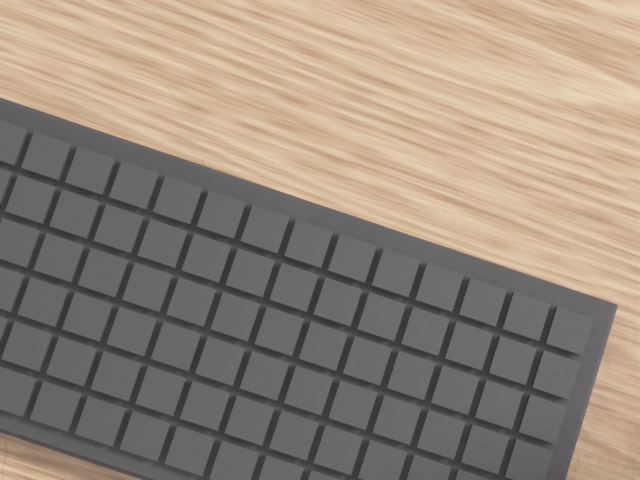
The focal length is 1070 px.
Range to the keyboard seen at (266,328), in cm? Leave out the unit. 44
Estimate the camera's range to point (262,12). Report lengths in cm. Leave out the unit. 47
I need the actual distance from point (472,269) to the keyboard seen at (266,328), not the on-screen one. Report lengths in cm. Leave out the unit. 9
